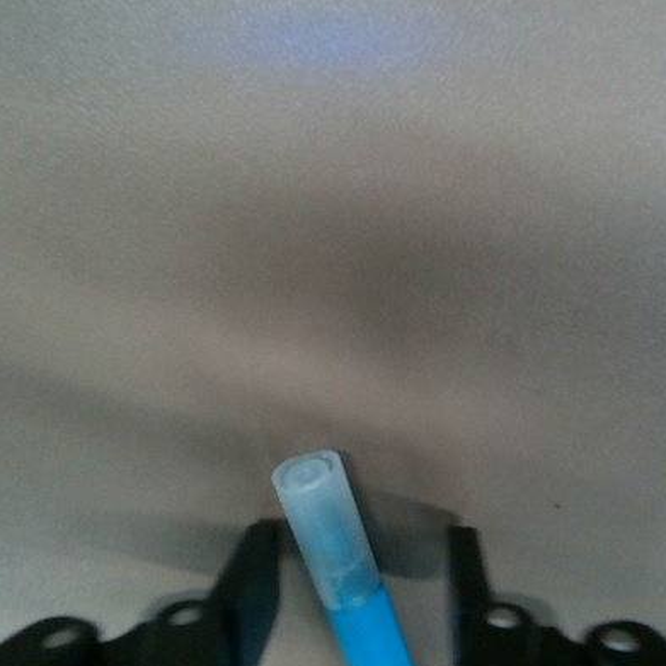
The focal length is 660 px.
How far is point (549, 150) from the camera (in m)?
0.126
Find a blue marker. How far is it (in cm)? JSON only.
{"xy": [310, 481], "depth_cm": 14.0}
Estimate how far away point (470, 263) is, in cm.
13.3
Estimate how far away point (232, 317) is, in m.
0.135
